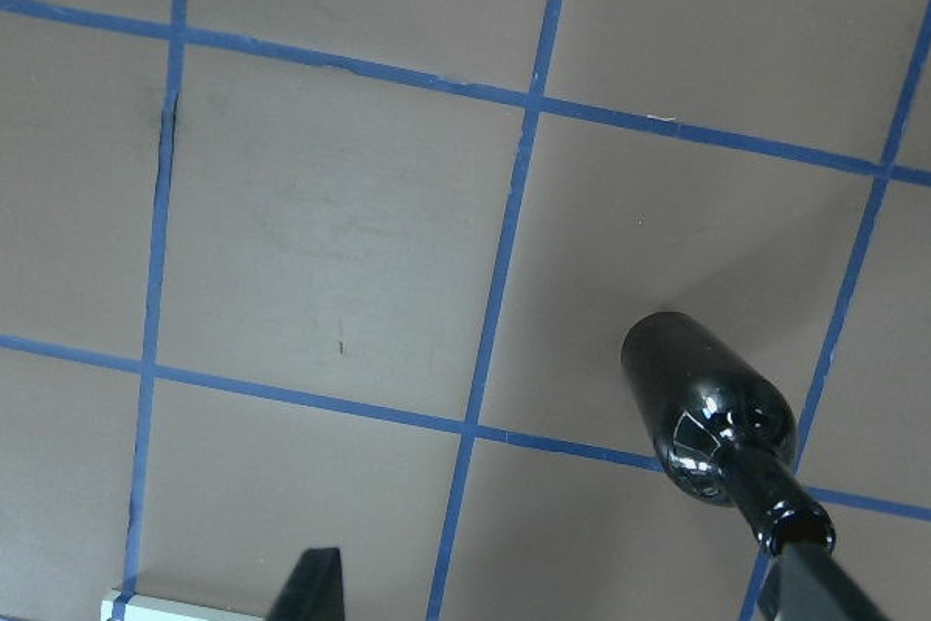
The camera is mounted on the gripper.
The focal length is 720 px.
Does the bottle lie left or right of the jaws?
right
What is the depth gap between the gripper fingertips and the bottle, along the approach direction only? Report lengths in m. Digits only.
0.184
